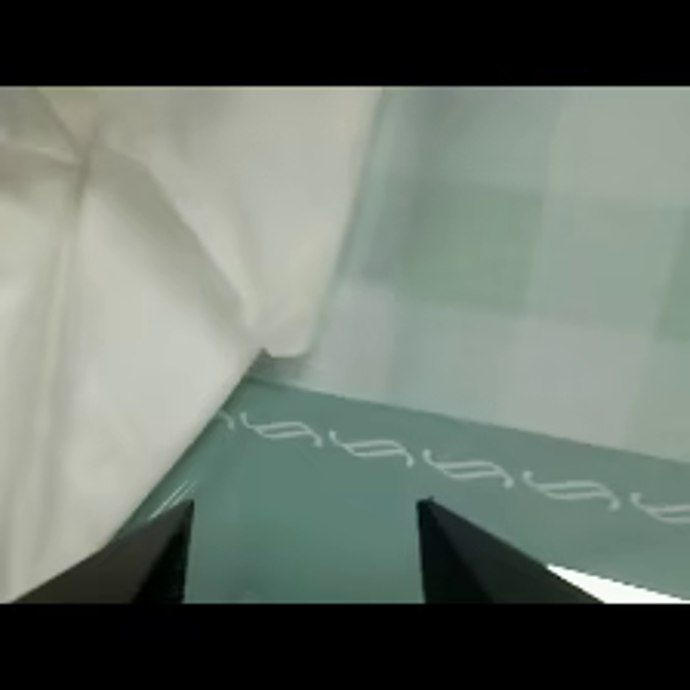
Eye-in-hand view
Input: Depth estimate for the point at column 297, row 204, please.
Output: The depth is 0.24 m.
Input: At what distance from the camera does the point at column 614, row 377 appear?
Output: That's 0.23 m.
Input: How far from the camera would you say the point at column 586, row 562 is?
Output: Approximately 0.26 m.
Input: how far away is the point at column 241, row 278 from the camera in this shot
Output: Close to 0.26 m.
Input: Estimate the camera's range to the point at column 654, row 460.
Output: The point at column 654, row 460 sits about 0.24 m away.
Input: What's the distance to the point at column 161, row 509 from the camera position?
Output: That's 0.31 m.
